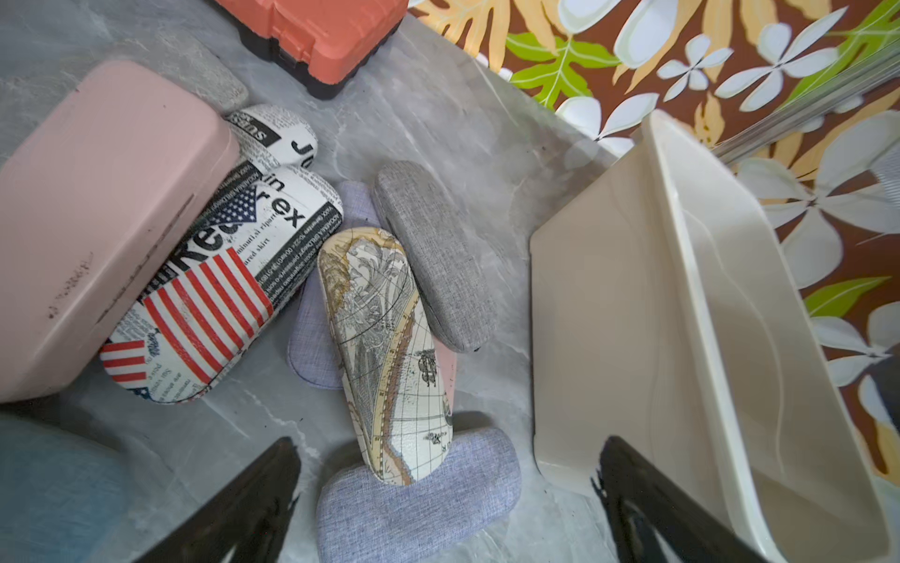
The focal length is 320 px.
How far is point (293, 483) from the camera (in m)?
0.095
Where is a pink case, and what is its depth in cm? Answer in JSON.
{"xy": [96, 219], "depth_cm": 15.2}
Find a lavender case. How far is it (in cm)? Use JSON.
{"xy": [418, 502], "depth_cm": 21.4}
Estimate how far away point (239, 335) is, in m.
0.187
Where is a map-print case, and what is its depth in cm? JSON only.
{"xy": [385, 351], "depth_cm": 19.8}
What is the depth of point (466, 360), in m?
0.305
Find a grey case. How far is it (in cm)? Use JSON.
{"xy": [433, 254], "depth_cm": 24.0}
